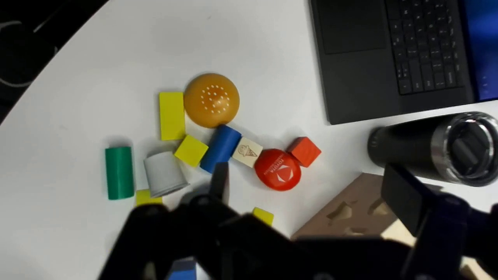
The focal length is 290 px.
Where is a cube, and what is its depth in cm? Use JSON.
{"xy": [247, 152], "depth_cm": 36.3}
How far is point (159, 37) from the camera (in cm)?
36.9
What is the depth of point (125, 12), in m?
0.361
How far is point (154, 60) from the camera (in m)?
0.367
